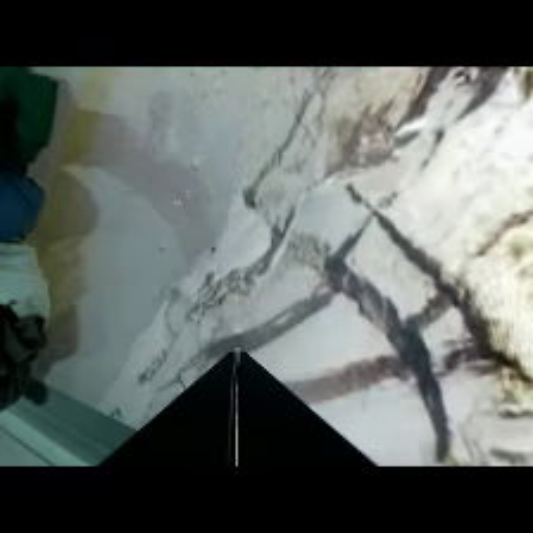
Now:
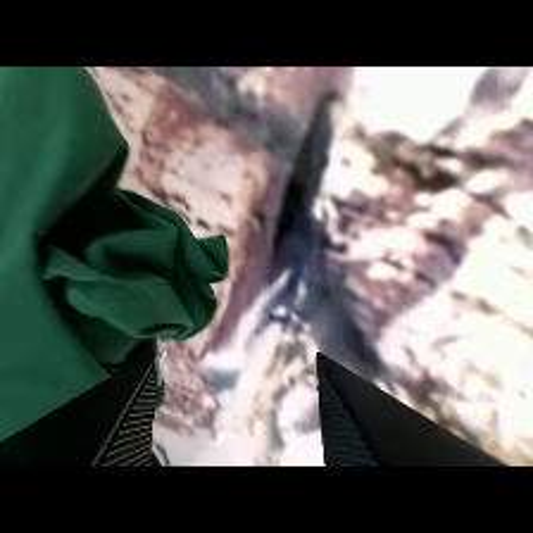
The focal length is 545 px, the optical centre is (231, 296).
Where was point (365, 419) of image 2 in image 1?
on the gripper
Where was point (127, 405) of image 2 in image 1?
on the gripper
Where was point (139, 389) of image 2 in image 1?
on the gripper
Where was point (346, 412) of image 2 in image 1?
on the gripper
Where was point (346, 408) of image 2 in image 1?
on the gripper
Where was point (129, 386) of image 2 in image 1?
on the gripper
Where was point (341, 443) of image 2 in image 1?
on the gripper
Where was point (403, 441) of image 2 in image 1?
on the gripper
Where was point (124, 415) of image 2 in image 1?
on the gripper
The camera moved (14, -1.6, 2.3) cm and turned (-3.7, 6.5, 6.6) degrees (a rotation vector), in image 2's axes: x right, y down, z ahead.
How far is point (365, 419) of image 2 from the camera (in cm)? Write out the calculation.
Match in image 1: it moves with the camera, so can't triangulate
Depth ≈ 15.5 cm
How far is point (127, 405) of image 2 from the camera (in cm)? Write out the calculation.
Match in image 1: it moves with the camera, so can't triangulate
Depth ≈ 14.6 cm
